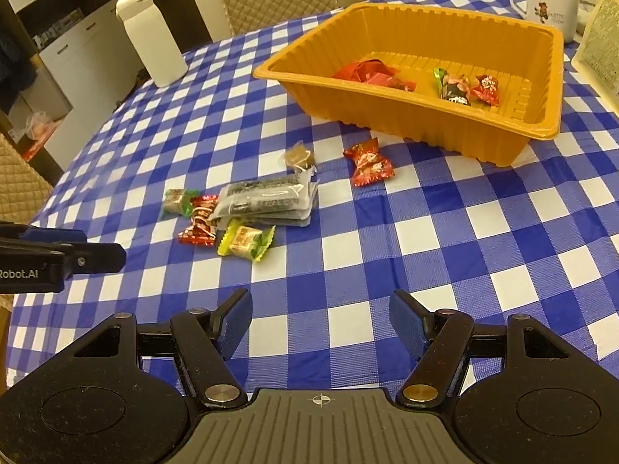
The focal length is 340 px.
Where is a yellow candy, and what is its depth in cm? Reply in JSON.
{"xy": [246, 240], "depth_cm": 25.3}
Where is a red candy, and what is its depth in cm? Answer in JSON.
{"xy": [369, 164], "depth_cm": 26.8}
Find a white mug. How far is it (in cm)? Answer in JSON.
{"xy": [550, 6], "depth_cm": 31.4}
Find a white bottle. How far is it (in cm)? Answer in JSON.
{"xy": [150, 38], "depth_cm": 46.1}
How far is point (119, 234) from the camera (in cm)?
31.2
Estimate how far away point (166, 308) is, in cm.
24.4
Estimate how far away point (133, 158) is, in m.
0.40
